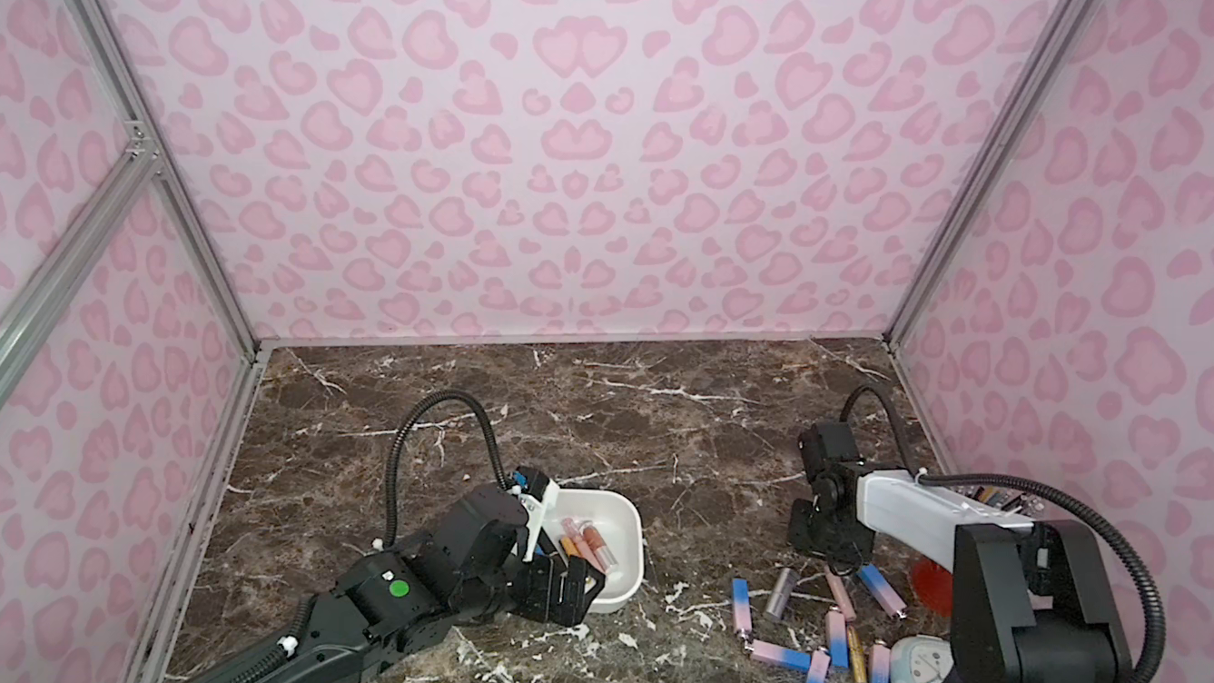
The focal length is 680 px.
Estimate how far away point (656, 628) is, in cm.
89.9
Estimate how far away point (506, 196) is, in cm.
105.8
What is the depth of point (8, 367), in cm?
68.8
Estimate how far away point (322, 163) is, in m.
1.013
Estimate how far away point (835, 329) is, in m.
1.270
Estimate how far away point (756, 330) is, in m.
1.274
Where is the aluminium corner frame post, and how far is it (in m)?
(112, 48), 0.850 m
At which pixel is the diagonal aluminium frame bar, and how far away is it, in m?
(7, 345), 0.689 m
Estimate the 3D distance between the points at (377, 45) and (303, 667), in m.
0.772
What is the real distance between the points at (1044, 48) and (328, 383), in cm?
114.2
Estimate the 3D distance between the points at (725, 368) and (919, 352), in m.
0.365
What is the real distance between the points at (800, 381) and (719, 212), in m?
0.327
